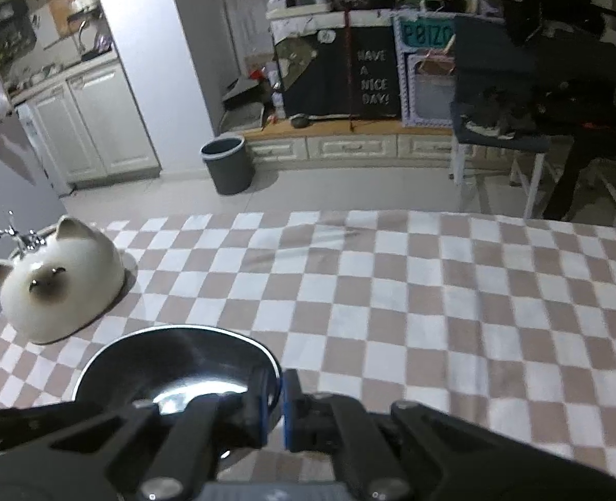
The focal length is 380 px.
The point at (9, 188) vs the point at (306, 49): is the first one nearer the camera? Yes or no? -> Yes.
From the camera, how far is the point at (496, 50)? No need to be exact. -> Approximately 5 feet.
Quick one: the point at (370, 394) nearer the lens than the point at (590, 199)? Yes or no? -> Yes.
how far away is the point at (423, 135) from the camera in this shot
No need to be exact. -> Approximately 6 feet.
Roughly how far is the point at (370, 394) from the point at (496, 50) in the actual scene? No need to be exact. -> Approximately 6 feet.
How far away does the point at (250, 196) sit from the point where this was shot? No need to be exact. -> Approximately 7 feet.
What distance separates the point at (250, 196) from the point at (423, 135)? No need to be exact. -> Approximately 3 feet.
